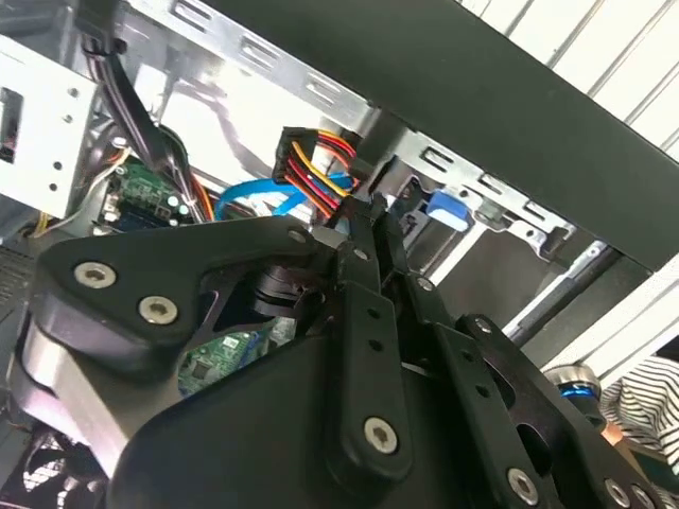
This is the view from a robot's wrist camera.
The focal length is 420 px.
Input: What's the depth of the point at [341, 21] in this frame?
A. 0.122 metres
B. 0.076 metres
C. 0.048 metres
Output: A. 0.122 metres
Input: Which sits in front relative to the camera, the point at [329, 268] or the point at [62, 365]?
A. the point at [329, 268]
B. the point at [62, 365]
Output: B. the point at [62, 365]
Input: Out of the point at [597, 346] and the point at [408, 79], which one is the farther away?
A. the point at [597, 346]
B. the point at [408, 79]
Output: A. the point at [597, 346]
Input: Identify whichever of the point at [381, 271] and the point at [560, 406] lies farther from the camera.
A. the point at [381, 271]
B. the point at [560, 406]
Output: A. the point at [381, 271]
Input: The point at [408, 79] and the point at [381, 271]: distance?
A. 0.061 metres
B. 0.034 metres
Output: A. 0.061 metres
